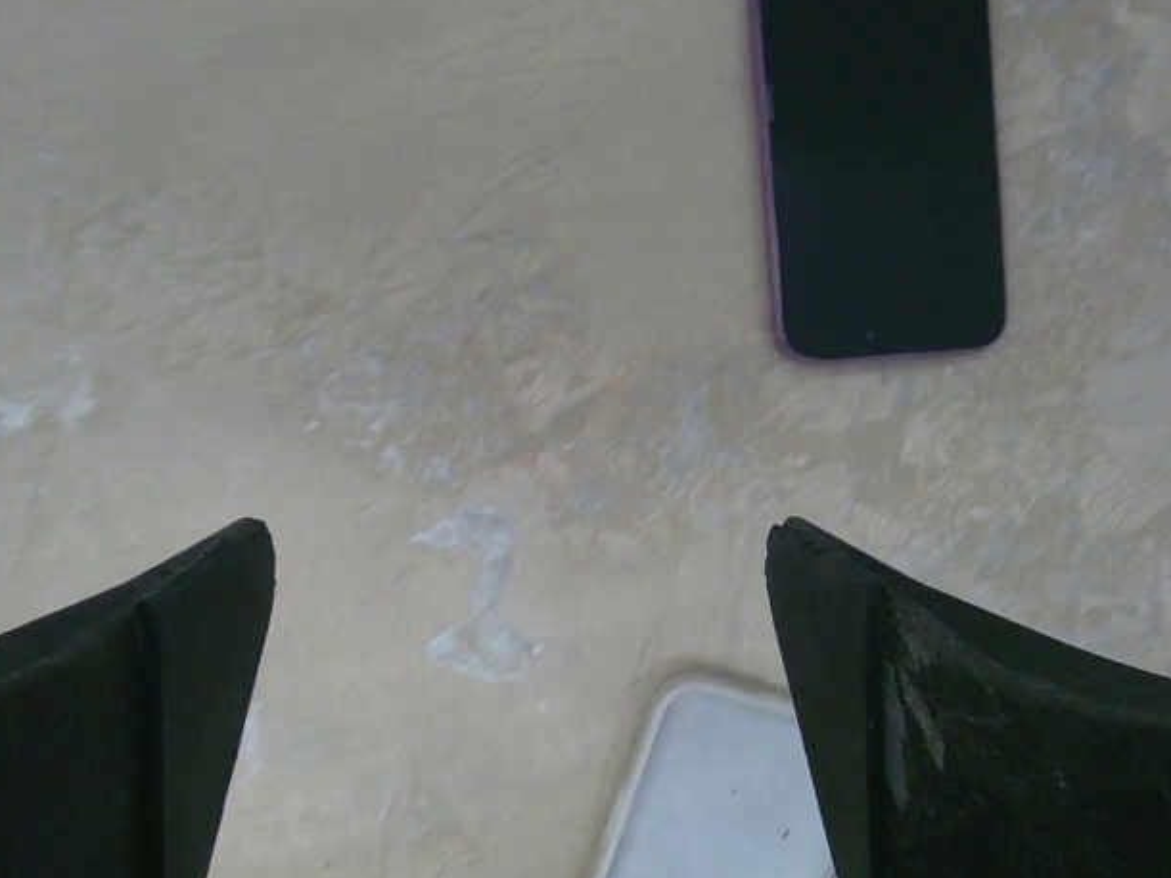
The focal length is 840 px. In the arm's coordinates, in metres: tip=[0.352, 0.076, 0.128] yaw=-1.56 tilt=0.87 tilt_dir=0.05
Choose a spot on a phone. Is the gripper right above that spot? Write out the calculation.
Phone: at (871, 45)
Where the gripper would land: (541, 487)
Gap right in the picture ≈ 0.101 m
Gap up in the picture ≈ 0.136 m
Picture right, in the arm's axes = (cos(yaw), sin(yaw)) = (cos(-1.56), sin(-1.56)) = (0.011, -1.000)
Picture up, in the arm's axes = (-sin(yaw), cos(yaw)) = (1.000, 0.011)
Move = gap right × picture right + gap up × picture up = 0.101 × (0.011, -1.000) + 0.136 × (1.000, 0.011) = (0.137, -0.100) m
Target = tip + move = (0.352, 0.076) + (0.137, -0.100) = (0.489, -0.024) m
Distance to move = √(0.137² + (-0.100)²) = 0.170 m
Lined up (within 0.02 m)? 0.170 ≥ 0.02, so no
